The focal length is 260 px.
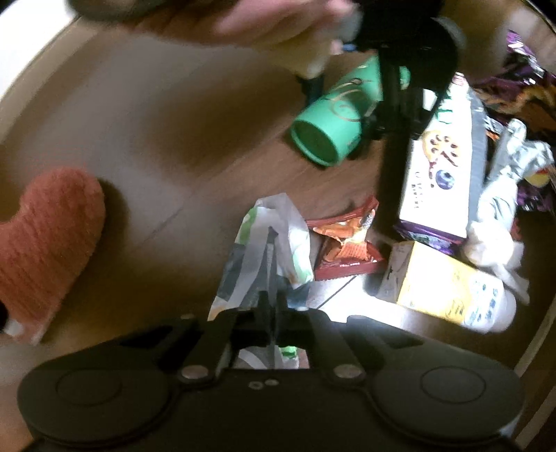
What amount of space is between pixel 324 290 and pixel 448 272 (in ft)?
0.334

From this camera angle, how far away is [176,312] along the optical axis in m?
0.212

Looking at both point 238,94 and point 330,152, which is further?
point 238,94

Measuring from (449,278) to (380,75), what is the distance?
0.152m

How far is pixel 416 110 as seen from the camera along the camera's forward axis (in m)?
0.143

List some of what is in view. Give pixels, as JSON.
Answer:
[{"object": "crumpled plastic wrapper", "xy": [267, 250]}]

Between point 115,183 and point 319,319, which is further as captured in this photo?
point 115,183

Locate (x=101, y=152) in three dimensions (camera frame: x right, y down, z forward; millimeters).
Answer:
(-203, -100, 246)

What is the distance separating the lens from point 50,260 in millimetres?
168

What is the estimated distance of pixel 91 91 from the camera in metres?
0.270

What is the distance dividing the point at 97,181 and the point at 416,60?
294 mm

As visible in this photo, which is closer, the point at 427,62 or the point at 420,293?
the point at 427,62

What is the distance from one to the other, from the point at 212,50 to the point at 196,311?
0.303 m

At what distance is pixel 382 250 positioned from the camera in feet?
0.673

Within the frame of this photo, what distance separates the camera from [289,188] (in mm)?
219

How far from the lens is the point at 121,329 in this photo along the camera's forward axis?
21.5 cm

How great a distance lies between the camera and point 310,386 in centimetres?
5.2

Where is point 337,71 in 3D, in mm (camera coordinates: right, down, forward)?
(73, -184, 240)
